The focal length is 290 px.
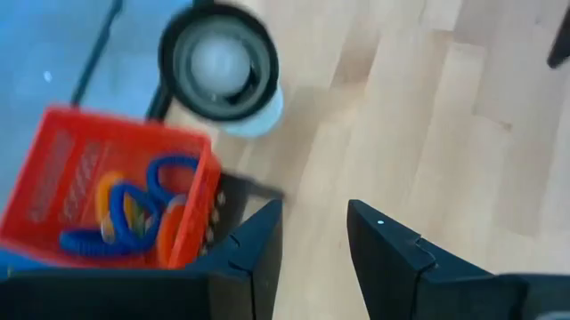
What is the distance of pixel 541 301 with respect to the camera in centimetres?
3.5

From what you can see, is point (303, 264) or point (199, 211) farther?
point (303, 264)

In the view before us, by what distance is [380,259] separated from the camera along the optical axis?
76 mm

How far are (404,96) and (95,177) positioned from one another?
1.228 feet

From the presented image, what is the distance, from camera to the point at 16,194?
229 millimetres

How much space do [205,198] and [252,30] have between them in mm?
165

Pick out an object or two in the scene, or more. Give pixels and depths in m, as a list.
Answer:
- red basket [61,178]: 0.253 m

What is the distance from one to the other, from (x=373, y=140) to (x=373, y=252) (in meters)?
0.320

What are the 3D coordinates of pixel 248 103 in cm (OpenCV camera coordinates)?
(-3.8, -5.9, 28.5)

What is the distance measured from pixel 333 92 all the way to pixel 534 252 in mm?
306

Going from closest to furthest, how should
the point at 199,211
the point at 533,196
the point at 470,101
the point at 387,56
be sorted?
the point at 199,211
the point at 533,196
the point at 470,101
the point at 387,56

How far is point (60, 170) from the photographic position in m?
0.250

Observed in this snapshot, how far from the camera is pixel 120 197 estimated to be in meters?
0.239

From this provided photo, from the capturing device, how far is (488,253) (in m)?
0.329

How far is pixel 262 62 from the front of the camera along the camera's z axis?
28.6 cm

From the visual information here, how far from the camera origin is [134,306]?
0.118 ft

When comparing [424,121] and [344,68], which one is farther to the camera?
[344,68]

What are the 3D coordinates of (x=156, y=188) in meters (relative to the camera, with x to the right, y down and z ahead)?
(-0.110, 0.022, 0.240)
